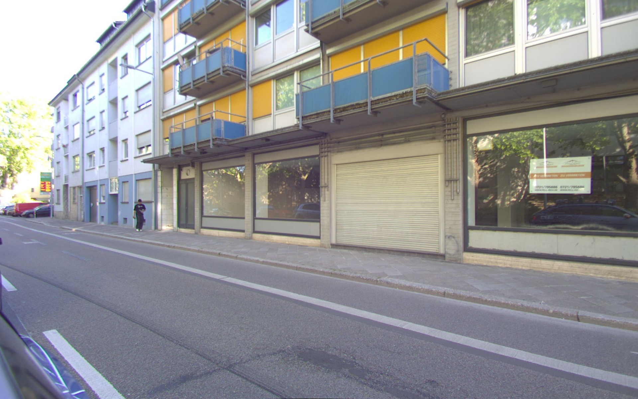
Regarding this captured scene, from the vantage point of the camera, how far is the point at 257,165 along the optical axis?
13.3m

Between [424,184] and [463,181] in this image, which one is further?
[424,184]

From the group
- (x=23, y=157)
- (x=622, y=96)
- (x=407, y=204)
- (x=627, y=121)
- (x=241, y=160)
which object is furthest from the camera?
(x=23, y=157)

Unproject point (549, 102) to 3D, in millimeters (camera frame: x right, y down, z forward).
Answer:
(4798, -1895, 6758)

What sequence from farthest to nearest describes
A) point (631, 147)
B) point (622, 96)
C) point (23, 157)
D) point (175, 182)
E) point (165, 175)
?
point (23, 157), point (165, 175), point (175, 182), point (631, 147), point (622, 96)

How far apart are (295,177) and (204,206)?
6.42m

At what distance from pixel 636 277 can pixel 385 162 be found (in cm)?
555

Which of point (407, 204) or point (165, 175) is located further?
point (165, 175)

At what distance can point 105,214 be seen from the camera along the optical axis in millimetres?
24811

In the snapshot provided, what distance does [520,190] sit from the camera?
13.6 metres

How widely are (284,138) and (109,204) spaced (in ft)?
65.0

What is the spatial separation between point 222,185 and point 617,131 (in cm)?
1472

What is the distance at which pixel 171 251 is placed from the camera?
38.1ft

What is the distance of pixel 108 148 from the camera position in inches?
975

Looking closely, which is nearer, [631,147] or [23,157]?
[631,147]

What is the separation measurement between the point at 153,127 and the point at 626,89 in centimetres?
1937

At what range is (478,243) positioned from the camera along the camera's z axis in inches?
301

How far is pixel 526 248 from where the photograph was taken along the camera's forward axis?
699cm

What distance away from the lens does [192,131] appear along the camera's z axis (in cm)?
1340

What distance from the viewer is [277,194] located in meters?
19.5

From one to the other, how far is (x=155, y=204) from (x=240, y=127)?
891 cm

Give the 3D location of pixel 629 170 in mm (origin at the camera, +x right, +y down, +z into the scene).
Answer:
(15267, -1314, 16049)

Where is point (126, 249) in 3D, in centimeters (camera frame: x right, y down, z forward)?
(-683, 182, 1206)
